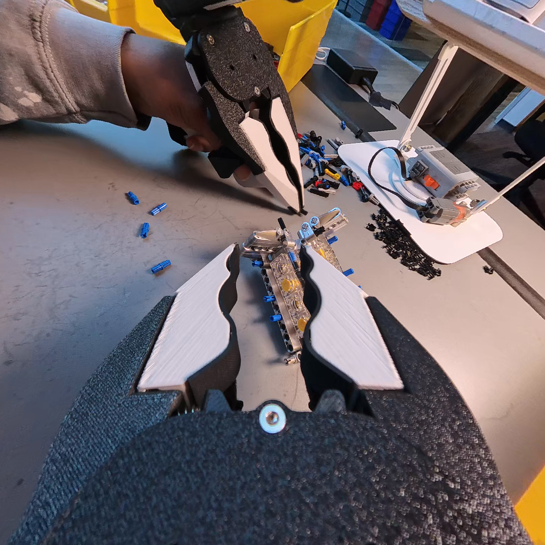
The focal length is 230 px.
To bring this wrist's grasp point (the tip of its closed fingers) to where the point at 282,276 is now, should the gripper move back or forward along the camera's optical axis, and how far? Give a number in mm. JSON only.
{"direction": "forward", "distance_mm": 26}

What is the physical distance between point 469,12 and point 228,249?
0.281m

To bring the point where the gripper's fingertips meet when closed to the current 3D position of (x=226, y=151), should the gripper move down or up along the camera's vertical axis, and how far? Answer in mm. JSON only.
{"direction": "up", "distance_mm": 96}

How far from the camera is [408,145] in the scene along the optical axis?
1.136ft

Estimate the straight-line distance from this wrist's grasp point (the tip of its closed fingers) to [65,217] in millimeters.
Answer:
187

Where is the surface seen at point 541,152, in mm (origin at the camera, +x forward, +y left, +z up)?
(1250, -1468, 657)

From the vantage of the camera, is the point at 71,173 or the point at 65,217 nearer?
the point at 65,217

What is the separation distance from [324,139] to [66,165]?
0.327 meters

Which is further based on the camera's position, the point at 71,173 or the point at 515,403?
the point at 71,173

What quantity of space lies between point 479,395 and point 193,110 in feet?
1.137

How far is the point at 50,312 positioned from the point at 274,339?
159mm

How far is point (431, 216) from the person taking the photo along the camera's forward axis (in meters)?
0.285

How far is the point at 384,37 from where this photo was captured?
12.082 feet

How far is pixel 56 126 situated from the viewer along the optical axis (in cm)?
24.8

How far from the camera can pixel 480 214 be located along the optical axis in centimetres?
33.1

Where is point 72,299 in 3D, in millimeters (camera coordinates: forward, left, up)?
(165, 144, -20)

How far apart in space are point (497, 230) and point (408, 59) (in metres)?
4.547

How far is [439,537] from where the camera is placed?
0.037m

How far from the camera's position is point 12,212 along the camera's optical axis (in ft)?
0.618

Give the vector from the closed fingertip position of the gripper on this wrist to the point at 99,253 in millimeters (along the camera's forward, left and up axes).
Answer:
(34, 141, 1)

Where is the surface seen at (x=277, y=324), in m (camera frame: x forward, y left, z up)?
(0.188, -0.004, -0.042)

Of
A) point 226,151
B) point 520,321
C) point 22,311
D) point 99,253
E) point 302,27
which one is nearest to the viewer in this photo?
point 22,311

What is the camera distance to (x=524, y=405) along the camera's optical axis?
19.7 cm

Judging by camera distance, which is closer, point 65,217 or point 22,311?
point 22,311

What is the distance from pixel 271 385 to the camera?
164 mm

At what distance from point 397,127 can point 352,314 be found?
1.635ft

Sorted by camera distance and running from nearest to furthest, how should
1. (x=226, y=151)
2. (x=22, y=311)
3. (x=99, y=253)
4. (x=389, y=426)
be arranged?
(x=389, y=426), (x=22, y=311), (x=99, y=253), (x=226, y=151)
